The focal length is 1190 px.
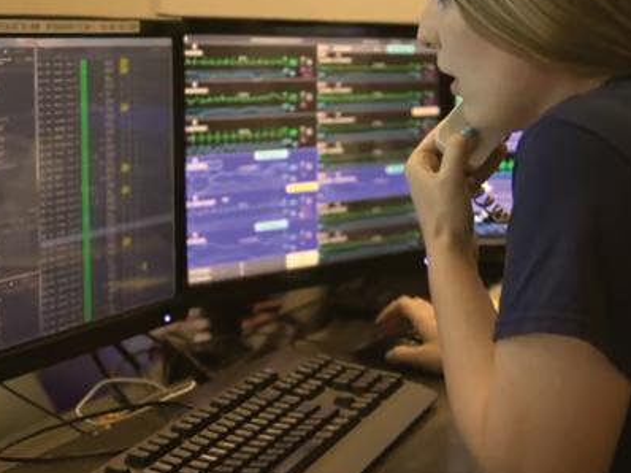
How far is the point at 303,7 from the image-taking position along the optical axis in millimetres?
4142

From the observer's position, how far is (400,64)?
1872 millimetres

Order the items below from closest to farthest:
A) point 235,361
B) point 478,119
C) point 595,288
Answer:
point 595,288
point 478,119
point 235,361

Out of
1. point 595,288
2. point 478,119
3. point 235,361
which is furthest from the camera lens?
point 235,361

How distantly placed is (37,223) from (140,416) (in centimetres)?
28

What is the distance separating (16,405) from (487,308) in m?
0.60

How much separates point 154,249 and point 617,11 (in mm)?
648

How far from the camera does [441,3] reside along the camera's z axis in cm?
115

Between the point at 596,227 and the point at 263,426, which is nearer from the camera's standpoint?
the point at 596,227

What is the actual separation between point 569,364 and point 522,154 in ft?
0.62

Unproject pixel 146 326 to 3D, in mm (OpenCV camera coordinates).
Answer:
(-197, 104, 1430)

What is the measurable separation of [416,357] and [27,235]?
0.55 meters

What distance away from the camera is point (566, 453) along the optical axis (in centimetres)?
95

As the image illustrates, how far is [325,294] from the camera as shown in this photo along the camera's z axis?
1.98 m

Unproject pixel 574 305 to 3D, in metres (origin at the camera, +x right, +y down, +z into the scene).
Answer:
(0.20, 0.05, 0.92)

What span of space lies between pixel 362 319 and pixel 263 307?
156 millimetres

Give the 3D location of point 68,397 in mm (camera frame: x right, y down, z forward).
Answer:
(-304, 199, 1527)

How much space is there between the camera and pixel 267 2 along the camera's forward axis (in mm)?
4123

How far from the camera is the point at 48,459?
1.28 m

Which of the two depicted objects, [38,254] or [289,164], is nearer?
[38,254]

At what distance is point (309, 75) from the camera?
175cm

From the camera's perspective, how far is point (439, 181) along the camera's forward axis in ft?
4.04

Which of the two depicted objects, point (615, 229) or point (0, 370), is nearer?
point (615, 229)
